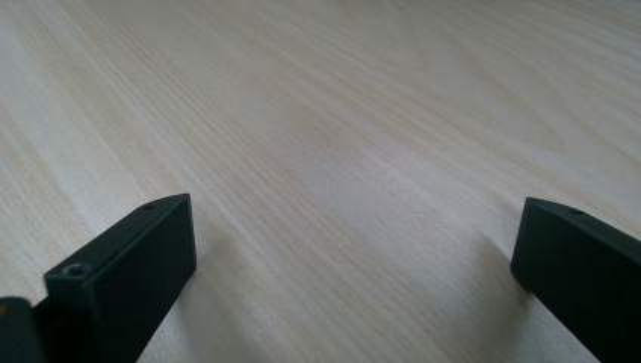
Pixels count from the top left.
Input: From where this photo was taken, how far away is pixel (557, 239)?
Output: The camera is 7.2 cm from pixel (557, 239).
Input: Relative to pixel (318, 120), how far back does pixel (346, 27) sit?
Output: Close to 2.3 cm.
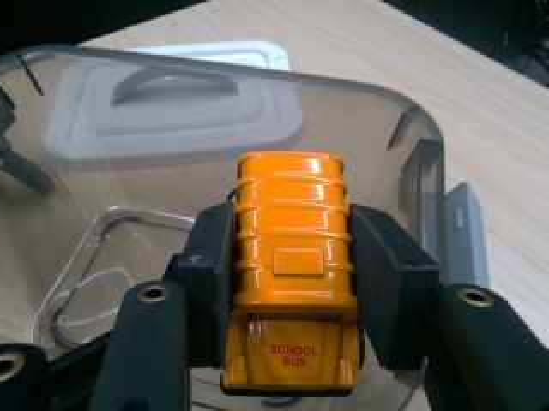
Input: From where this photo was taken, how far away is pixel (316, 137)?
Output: The camera is 21.0 cm from pixel (316, 137).
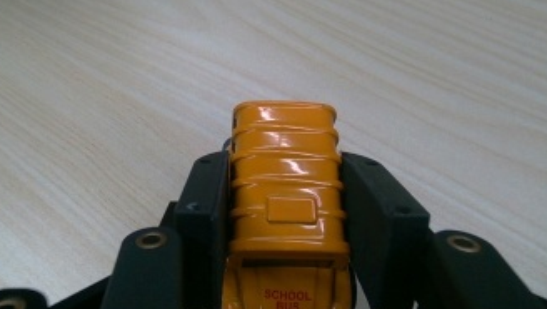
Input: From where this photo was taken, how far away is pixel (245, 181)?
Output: The camera is 8.8 cm from pixel (245, 181).
